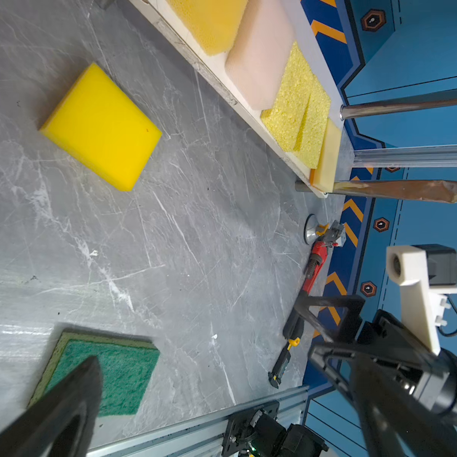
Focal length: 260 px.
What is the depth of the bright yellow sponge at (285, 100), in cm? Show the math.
True size ≈ 12.6 cm
Endpoints: (275, 139), (300, 51)
Apparent size = √((300 - 275)² + (139 - 51)²) = 91 px
Depth = focal length × true size / apparent size = 260 × 12.6 / 91 = 36.0 cm
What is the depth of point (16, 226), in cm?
21.6
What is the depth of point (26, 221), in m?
0.220
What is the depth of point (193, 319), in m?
0.385
